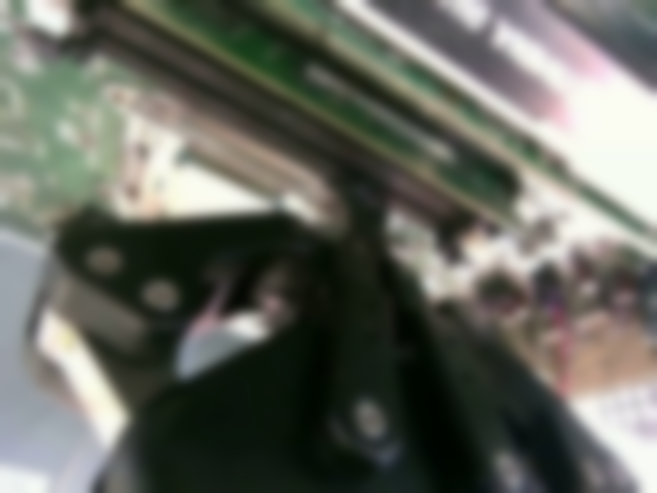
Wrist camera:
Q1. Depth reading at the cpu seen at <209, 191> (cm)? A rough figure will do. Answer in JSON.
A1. {"answer_cm": 16}

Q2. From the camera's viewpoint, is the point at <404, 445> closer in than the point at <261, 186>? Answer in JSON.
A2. {"answer": true}

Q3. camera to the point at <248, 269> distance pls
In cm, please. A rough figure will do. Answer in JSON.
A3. {"answer_cm": 10}

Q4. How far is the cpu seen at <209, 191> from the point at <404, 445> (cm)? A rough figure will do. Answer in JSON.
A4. {"answer_cm": 12}

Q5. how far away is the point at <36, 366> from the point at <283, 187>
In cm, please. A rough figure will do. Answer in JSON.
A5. {"answer_cm": 10}

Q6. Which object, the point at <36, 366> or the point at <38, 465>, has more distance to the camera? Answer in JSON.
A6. {"answer": "point at <38, 465>"}

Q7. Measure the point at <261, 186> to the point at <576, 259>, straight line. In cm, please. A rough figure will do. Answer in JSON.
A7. {"answer_cm": 13}

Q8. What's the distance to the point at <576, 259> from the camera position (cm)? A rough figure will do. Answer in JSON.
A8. {"answer_cm": 16}

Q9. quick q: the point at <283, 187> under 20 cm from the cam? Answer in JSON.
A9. {"answer": true}

